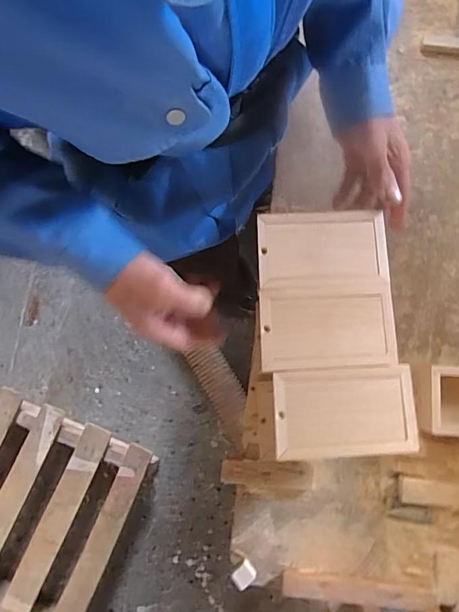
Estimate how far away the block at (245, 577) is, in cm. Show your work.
Endpoints: (254, 566), (234, 585)
Actual size ≈ 3.1 cm
Size in pixels = √((254 - 234)² + (585 - 566)²) = 28 px
Focal length ≈ 420 px
Distance = focal length × actual size / size in pixels = 420 × 3.1 / 28 = 46.5 cm
